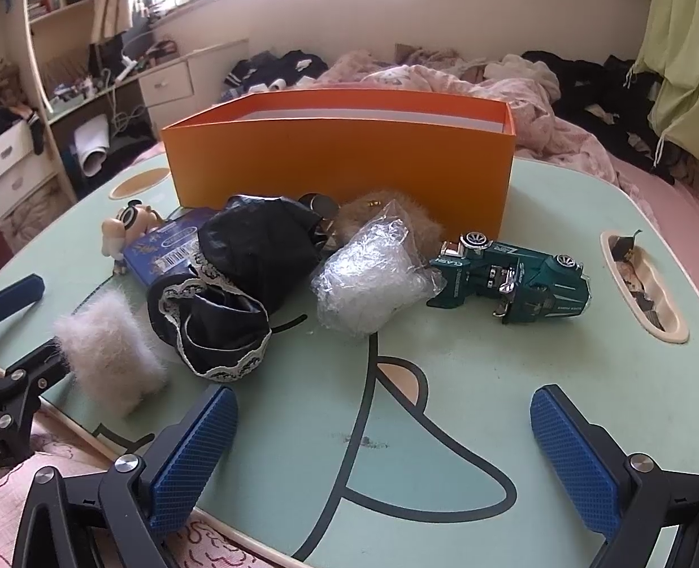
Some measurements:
Relative to the camera, the green toy car located at (515, 280) sits at a depth of 127 millimetres.
By my estimate, the orange box located at (340, 159) is 178 millimetres from the camera.
The distance between the lens and the green lap table located at (498, 385) is 117 millimetres.
Measured point to point, the orange box located at (340, 159) and the spot at pixel (626, 211) are 244 millimetres apart.
The distance of the green lap table located at (498, 385) from the spot at pixel (376, 386) is about 46 millimetres.
The distance between the lens and the spot at pixel (387, 170) is 172 millimetres.
